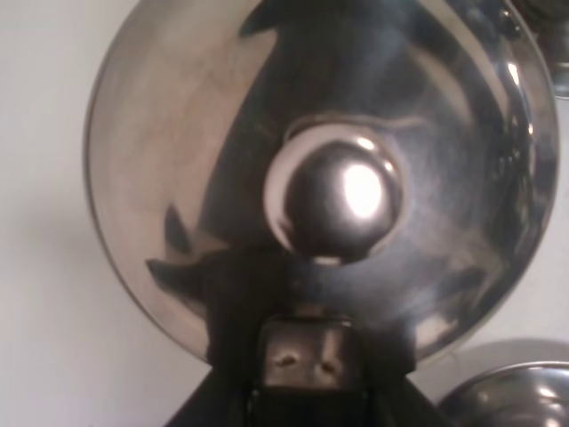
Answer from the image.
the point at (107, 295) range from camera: 0.203m
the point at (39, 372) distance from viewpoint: 0.206m
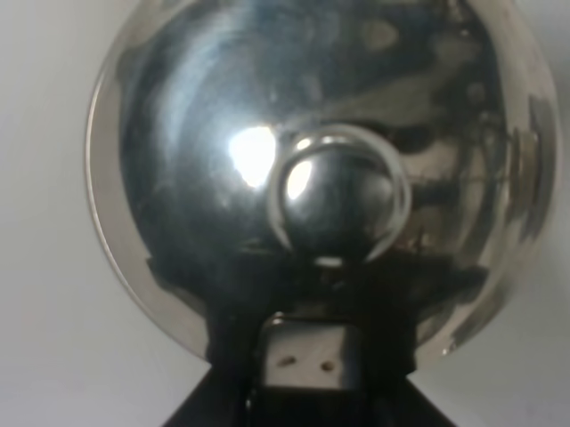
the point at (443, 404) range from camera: 0.194m
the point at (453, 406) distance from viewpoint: 0.190m
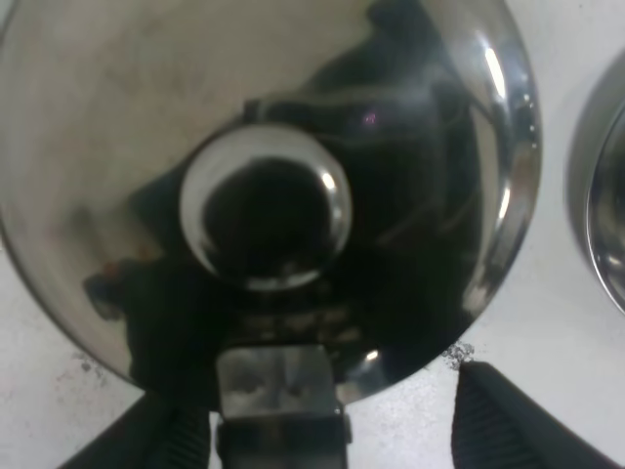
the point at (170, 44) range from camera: 0.068m
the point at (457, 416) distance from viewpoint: 0.122m
